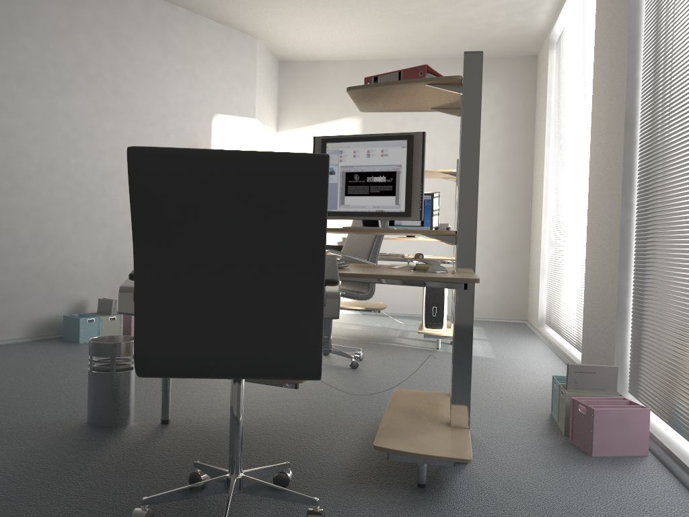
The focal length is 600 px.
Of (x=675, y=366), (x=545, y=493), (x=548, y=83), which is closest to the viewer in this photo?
(x=545, y=493)

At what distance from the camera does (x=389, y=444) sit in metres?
2.06

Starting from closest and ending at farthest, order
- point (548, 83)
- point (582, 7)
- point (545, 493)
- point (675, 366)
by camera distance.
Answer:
point (545, 493)
point (675, 366)
point (582, 7)
point (548, 83)

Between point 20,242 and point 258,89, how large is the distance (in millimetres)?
3000

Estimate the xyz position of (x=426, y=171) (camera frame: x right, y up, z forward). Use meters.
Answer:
(0.70, 0.74, 5.10)

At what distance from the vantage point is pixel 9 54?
4403 mm

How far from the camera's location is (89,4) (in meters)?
4.88

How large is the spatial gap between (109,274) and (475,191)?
3.84 m

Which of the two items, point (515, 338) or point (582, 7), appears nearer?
point (582, 7)

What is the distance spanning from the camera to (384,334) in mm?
5521

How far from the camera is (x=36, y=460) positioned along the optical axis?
2.18 metres

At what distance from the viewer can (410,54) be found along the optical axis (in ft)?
22.2

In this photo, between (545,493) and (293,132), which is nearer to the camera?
(545,493)

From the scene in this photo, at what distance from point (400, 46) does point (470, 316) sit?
16.2 ft

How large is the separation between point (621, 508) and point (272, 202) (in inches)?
58.9

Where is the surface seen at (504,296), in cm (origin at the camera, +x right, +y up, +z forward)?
(182, -43, 677)

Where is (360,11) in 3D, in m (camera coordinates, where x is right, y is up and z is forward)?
(0.15, 2.30, 5.56)

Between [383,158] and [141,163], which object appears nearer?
[141,163]

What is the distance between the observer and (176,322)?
153 cm

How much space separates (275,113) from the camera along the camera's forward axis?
7.13 metres

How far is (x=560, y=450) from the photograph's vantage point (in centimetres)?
247

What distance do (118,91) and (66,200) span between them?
1.07 m

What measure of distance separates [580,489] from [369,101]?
5.75 feet
